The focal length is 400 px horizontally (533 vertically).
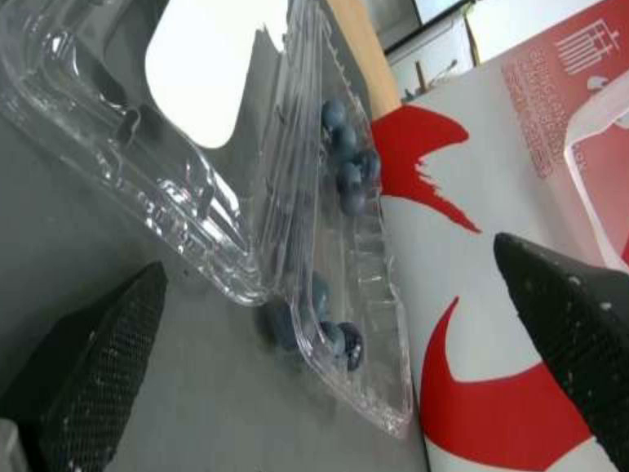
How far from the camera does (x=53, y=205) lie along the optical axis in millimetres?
84

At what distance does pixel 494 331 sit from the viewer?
32.5cm

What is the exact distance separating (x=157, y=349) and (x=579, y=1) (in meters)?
3.685

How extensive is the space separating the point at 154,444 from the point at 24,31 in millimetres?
80

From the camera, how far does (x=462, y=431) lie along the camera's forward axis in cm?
33.0

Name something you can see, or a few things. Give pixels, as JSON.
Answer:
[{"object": "lid", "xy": [172, 93]}]

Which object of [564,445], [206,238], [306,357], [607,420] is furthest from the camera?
[564,445]

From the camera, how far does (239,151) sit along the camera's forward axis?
0.159 metres

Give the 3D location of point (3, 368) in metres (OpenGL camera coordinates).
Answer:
(-0.058, -0.019, -0.069)

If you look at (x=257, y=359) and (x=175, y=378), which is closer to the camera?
(x=175, y=378)

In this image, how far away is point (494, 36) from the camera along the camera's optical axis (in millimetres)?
3095

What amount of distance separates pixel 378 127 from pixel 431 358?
0.617ft

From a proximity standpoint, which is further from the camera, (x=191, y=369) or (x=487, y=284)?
(x=487, y=284)

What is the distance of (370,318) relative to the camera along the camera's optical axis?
0.823 ft

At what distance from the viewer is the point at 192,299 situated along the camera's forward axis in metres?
0.118

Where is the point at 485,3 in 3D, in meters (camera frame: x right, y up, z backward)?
(1.239, 1.279, -2.930)

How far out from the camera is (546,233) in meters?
0.317

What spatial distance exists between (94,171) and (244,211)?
0.205 feet
